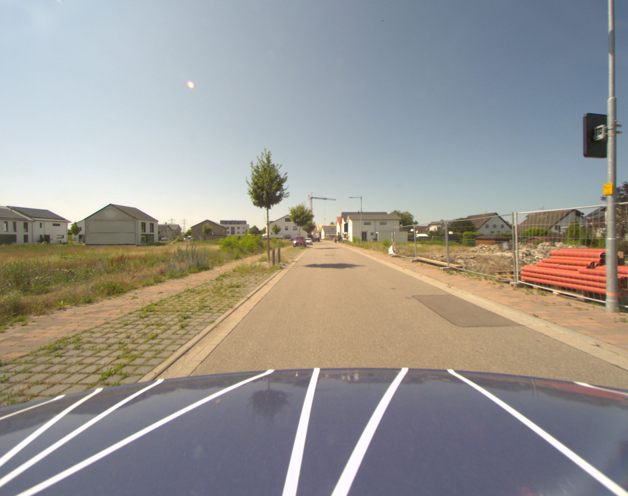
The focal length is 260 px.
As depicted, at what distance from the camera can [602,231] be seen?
118ft

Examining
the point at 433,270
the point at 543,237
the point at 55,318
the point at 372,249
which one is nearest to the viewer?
the point at 55,318

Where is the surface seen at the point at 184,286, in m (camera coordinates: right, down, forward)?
(-4.29, 1.25, 8.72)

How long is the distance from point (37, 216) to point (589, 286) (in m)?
92.0

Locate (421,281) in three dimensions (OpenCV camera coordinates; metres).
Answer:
(3.68, 1.15, 8.96)

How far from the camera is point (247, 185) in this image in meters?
13.7

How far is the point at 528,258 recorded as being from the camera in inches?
842

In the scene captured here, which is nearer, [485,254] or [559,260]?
[559,260]

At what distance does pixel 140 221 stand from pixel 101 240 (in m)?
9.51

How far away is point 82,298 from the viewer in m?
6.12

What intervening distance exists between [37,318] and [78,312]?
24.7 inches

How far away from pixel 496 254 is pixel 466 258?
15.5ft

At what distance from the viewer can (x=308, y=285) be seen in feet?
29.6

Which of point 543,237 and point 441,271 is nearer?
point 441,271

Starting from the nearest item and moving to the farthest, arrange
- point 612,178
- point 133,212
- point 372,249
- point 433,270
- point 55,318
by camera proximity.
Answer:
1. point 612,178
2. point 55,318
3. point 433,270
4. point 372,249
5. point 133,212

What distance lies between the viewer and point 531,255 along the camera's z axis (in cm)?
2186

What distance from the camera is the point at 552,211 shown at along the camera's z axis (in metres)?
65.8

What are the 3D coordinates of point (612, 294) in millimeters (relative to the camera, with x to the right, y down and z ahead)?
(5251, 811, 4548)

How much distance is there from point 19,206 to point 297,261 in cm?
8423

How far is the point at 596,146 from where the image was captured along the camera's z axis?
15.0 feet

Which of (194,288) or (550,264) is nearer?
(550,264)

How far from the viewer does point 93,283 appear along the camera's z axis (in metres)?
8.17

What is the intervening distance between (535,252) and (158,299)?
91.1 feet
